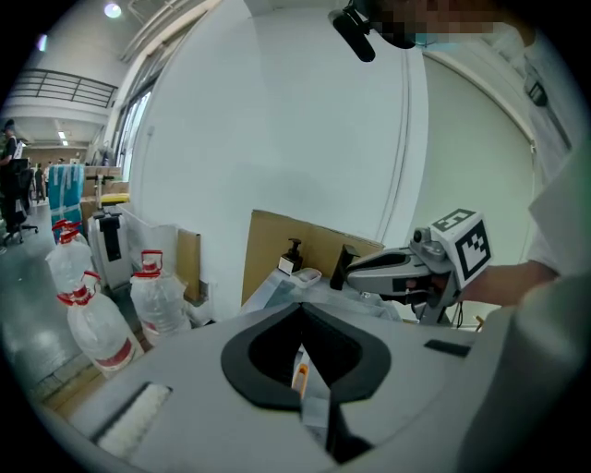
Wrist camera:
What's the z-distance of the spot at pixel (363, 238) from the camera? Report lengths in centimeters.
54.8 cm from the camera.
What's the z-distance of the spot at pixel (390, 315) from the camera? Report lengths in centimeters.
40.9 cm from the camera.
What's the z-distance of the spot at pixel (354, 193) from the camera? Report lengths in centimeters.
54.3 cm from the camera.
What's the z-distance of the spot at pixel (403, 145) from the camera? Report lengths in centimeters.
45.4 cm from the camera.
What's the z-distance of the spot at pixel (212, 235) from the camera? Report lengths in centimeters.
73.2 cm from the camera.
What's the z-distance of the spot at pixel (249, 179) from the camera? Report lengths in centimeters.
62.4 cm from the camera.
